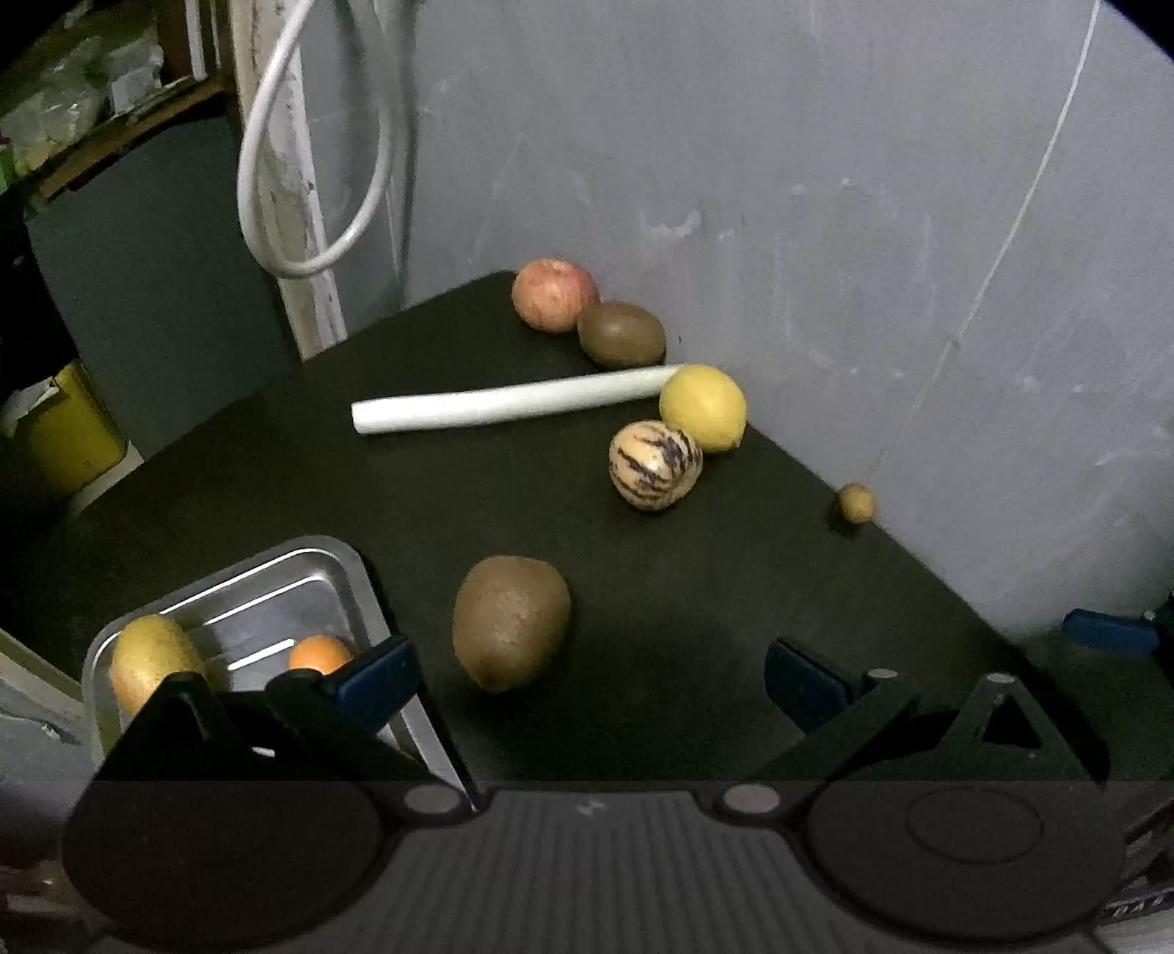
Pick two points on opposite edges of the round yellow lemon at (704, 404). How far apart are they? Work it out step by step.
Actual span ≈ 5.8 cm
Edges: (670, 379), (743, 434)
Span in the image = √((743 − 670)² + (434 − 379)²) = 91 px
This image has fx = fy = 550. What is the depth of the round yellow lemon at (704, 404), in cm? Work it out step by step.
Depth = focal length × actual span ÷ span in the image = 550 × 5.8 ÷ 91 = 35.1 cm
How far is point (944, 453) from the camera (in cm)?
28.3
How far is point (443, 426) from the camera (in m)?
0.342
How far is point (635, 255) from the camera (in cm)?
37.3
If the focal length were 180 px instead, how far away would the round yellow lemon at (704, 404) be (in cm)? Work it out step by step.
Depth = focal length × actual span ÷ span in the image = 180 × 5.8 ÷ 91 = 11.5 cm
